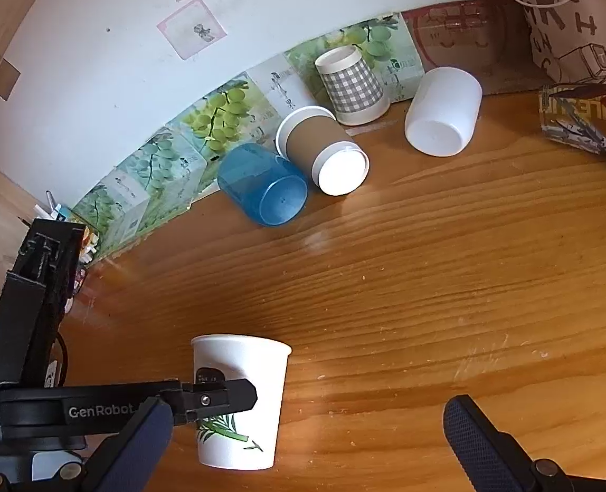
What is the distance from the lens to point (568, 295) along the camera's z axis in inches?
6.38

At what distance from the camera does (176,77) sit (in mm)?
398

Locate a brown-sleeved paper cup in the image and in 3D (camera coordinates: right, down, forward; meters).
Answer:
(322, 151), at (0.017, -0.084, 0.281)

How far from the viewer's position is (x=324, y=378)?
21.7 centimetres

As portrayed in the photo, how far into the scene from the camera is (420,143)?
0.276 metres

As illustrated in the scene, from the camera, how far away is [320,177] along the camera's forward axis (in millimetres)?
285

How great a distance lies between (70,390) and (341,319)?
18.9 centimetres

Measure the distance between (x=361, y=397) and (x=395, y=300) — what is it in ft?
0.241

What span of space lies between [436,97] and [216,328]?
0.297 meters

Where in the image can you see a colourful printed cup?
(599,127)

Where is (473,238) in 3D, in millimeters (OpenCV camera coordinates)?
(127, -10, 222)

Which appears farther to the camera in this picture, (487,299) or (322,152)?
(322,152)

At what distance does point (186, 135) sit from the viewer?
1.586 ft

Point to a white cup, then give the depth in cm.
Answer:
[444,112], 24.5 cm

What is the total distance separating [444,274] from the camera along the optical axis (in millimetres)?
218

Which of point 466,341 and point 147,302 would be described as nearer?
point 466,341

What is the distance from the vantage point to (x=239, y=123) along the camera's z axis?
0.468 m

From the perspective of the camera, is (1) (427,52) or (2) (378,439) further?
(1) (427,52)

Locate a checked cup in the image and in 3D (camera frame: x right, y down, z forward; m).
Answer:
(351, 85), at (0.053, -0.183, 0.334)

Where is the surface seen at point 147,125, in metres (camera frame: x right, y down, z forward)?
(-0.248, -0.205, 0.461)

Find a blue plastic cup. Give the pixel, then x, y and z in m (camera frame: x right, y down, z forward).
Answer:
[264,191], at (-0.034, -0.050, 0.294)

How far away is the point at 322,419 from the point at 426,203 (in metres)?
0.191
